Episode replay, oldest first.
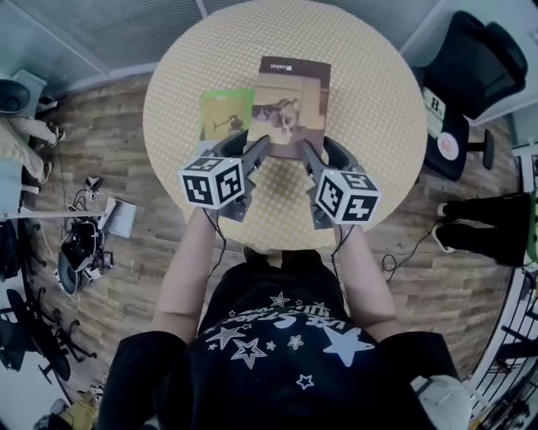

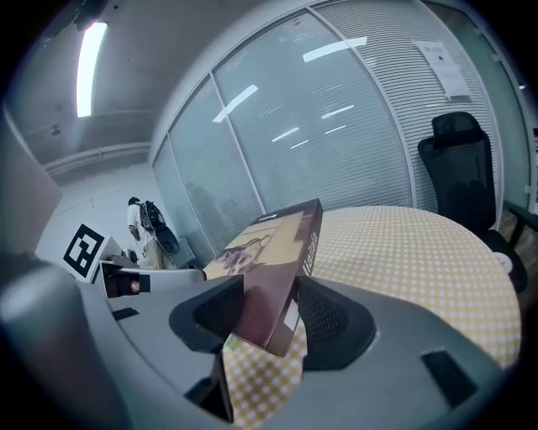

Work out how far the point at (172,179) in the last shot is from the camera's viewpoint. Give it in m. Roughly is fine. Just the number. 1.58
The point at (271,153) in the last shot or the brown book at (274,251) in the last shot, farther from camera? point at (271,153) in the last shot
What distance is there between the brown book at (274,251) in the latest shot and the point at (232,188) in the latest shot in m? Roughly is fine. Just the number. 1.09
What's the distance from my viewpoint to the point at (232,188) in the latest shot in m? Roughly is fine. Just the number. 1.13
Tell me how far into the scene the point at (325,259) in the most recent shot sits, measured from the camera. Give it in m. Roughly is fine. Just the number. 0.35
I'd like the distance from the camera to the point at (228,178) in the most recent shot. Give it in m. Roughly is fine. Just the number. 1.11
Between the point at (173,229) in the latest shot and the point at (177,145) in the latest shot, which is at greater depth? point at (173,229) in the latest shot
